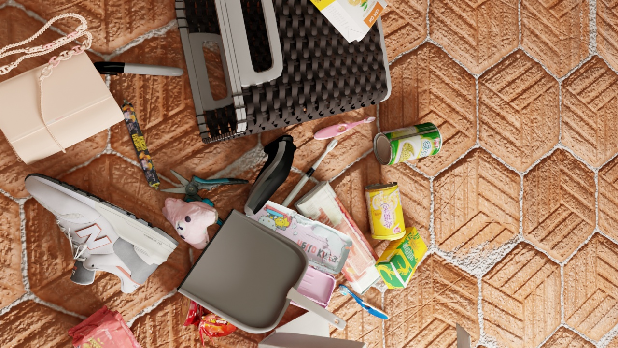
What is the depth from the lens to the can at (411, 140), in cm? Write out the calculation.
Edge pixels: (373, 151), (441, 136)
Actual span parallel to the image plane ≈ 13.8 cm
Span in the image = √((441 − 373)² + (151 − 136)²) = 70 px
Focal length ≈ 440 px
Depth = focal length × actual span ÷ span in the image = 440 × 13.8 ÷ 70 = 86.7 cm
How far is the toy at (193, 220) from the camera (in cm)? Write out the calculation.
Edge pixels: (164, 200), (216, 221)
Actual span parallel to the image plane ≈ 9.3 cm
Span in the image = √((216 − 164)² + (221 − 200)²) = 56 px
Depth = focal length × actual span ÷ span in the image = 440 × 9.3 ÷ 56 = 73.1 cm
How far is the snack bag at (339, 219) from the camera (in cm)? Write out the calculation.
Edge pixels: (309, 190), (374, 283)
Actual span parallel to the image plane ≈ 21.8 cm
Span in the image = √((374 − 309)² + (283 − 190)²) = 113 px
Depth = focal length × actual span ÷ span in the image = 440 × 21.8 ÷ 113 = 84.9 cm
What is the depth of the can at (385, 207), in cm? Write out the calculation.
Edge pixels: (381, 184), (389, 240)
Actual span parallel to the image plane ≈ 11.1 cm
Span in the image = √((389 − 381)² + (240 − 184)²) = 57 px
Depth = focal length × actual span ÷ span in the image = 440 × 11.1 ÷ 57 = 85.7 cm
